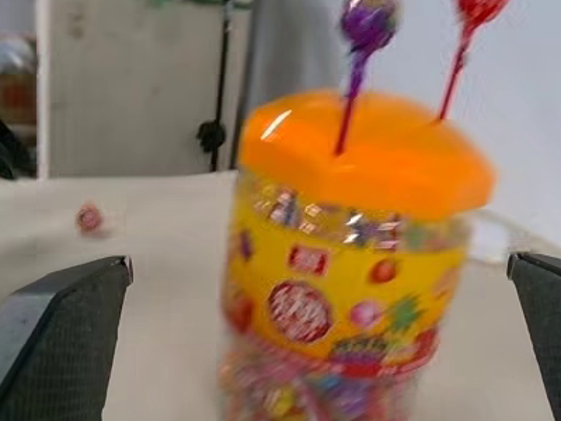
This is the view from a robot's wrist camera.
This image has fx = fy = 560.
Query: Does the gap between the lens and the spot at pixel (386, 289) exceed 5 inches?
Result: Yes
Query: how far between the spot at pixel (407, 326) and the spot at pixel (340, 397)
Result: 2.2 inches
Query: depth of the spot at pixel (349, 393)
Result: 12.0 inches
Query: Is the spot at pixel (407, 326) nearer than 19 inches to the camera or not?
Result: Yes
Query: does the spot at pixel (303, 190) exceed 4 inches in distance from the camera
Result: Yes
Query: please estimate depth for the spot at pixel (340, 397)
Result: 12.1 inches
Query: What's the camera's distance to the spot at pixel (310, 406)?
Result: 12.3 inches
